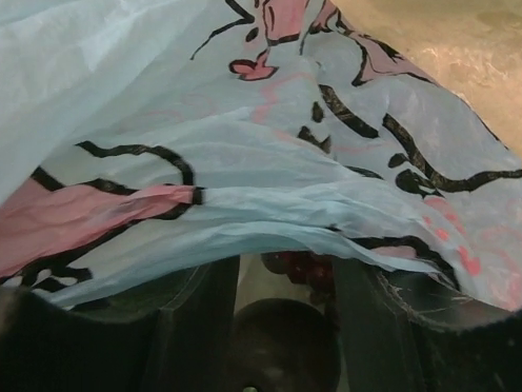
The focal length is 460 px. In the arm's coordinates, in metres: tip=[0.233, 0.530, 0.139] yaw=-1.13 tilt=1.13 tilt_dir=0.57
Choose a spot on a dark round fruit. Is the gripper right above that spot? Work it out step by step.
Dark round fruit: at (282, 345)
Spot straight below the gripper: (283, 226)
Error right in the picture ≈ -0.021 m
Error up in the picture ≈ -0.044 m
Picture right, in the arm's axes = (cos(yaw), sin(yaw)) = (cos(-1.13), sin(-1.13)) = (0.427, -0.904)
Picture up, in the arm's axes = (-sin(yaw), cos(yaw)) = (0.904, 0.427)
Move = error right × picture right + error up × picture up = -0.021 × (0.427, -0.904) + (-0.044) × (0.904, 0.427) = (-0.049, 0.000) m
Goal = tip + move = (0.233, 0.530) + (-0.049, 0.000) = (0.184, 0.530) m
Length of the move = √((-0.049)² + 0.000²) = 0.049 m
Lined up (within 0.02 m)? 0.049 ≥ 0.02, so no
